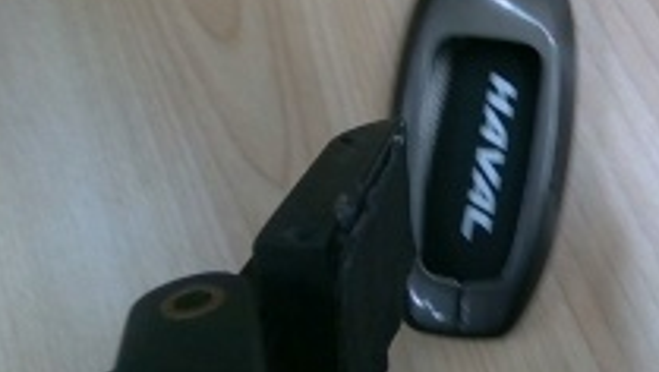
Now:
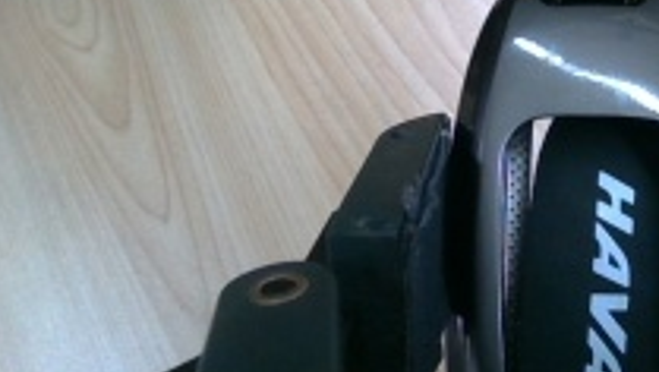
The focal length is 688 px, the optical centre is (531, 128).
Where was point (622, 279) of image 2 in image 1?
moved
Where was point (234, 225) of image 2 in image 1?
hidden
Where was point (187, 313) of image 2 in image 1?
hidden
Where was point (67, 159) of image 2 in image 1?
[145, 73]
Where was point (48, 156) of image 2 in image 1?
[118, 63]
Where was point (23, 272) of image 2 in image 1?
[72, 231]
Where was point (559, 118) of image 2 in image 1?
moved
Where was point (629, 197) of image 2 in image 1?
moved
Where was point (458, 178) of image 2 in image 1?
on the gripper
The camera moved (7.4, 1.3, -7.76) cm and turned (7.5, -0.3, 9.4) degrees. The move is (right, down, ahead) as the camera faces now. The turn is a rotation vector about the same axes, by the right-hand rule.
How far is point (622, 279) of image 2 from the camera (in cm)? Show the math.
Match in image 1: it moved, so can't triangulate
Estimated depth ≈ 8.4 cm
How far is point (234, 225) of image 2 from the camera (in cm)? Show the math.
Match in image 1: hidden, so can't triangulate
Estimated depth ≈ 23.8 cm
